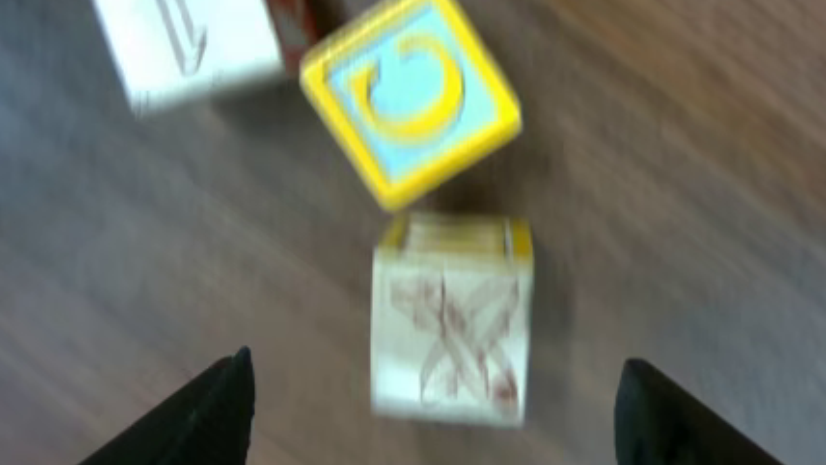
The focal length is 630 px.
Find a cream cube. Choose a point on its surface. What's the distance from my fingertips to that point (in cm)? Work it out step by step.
Where the fingertips would meet: at (432, 388), depth ~ 9.5 cm
Cream cube: at (454, 259), depth ~ 11.1 cm
Ahead = object depth - fingertip depth = 11.1 - 9.5 = 1.6 cm
Right of the fingertips ~ 0.4 cm
Down from the fingertips ~ -1.7 cm
Distance = sqrt(ahead**2 + right**2 + down**2) = sqrt(1.6**2 + 0.4**2 + (-1.7)**2) = 2.4 cm
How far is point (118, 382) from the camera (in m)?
0.16
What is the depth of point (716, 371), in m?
0.14
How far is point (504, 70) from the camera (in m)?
0.13
